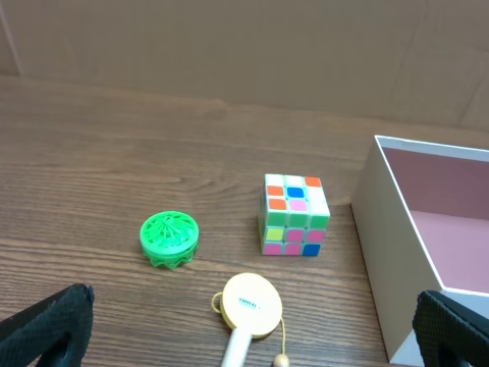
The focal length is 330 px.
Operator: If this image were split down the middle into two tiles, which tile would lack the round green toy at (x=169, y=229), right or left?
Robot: Right
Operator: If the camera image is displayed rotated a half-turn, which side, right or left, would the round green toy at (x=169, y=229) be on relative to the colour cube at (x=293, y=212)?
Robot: Right
